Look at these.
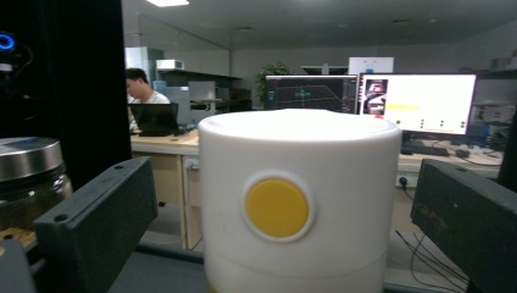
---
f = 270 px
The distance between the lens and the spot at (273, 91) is 1.8 meters.
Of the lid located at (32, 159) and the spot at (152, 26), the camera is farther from the spot at (152, 26).
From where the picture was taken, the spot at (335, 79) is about 1.7 meters away.
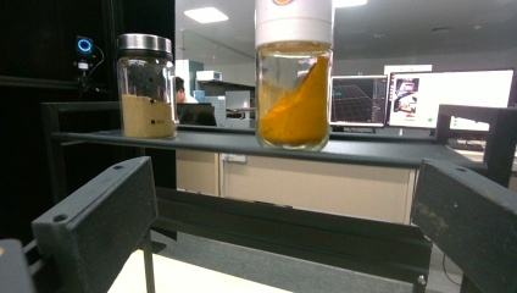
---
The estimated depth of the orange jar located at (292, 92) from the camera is 0.2 meters.
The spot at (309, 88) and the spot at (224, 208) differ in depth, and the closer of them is the spot at (309, 88).
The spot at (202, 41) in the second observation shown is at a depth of 5.0 meters.
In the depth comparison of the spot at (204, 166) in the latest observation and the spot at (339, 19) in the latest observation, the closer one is the spot at (204, 166) in the latest observation.
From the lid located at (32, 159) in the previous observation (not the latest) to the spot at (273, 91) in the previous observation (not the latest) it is 1.7 meters.
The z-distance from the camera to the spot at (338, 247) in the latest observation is 0.3 meters.
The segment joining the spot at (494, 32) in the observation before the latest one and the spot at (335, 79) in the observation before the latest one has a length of 4.2 meters.
